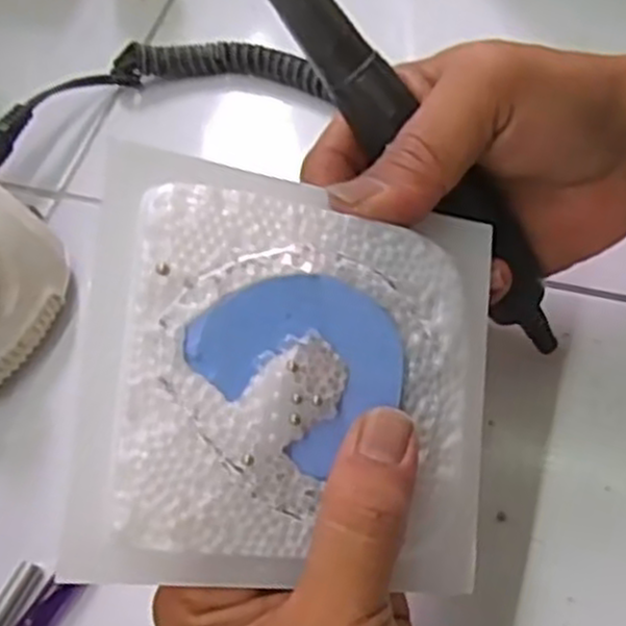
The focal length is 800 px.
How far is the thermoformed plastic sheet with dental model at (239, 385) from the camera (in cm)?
24.2
